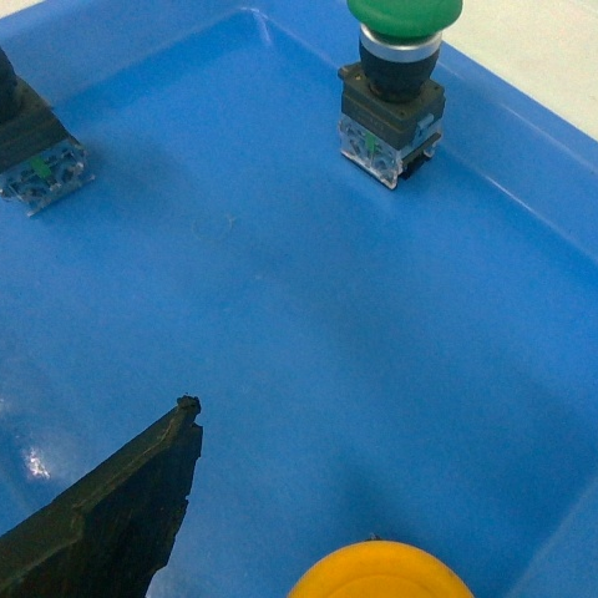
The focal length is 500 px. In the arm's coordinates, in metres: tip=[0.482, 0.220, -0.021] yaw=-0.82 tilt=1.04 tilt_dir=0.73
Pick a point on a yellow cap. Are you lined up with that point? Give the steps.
Yellow cap: at (381, 571)
Spot straight below the gripper: (376, 482)
Offset right in the image ≈ -0.004 m
Offset up in the image ≈ -0.028 m
Image right, in the arm's axes = (cos(yaw), sin(yaw)) = (cos(-0.82), sin(-0.82)) = (0.682, -0.731)
Image up, in the arm's axes = (-sin(yaw), cos(yaw)) = (0.731, 0.682)
Move = offset right × image right + offset up × image up = -0.004 × (0.682, -0.731) + (-0.028) × (0.731, 0.682) = (-0.023, -0.016) m
Goal = tip + move = (0.482, 0.220) + (-0.023, -0.016) = (0.459, 0.204) m
Distance to move = √((-0.023)² + (-0.016)²) = 0.028 m
Lined up (within 0.02 m)? 0.028 ≥ 0.02, so no
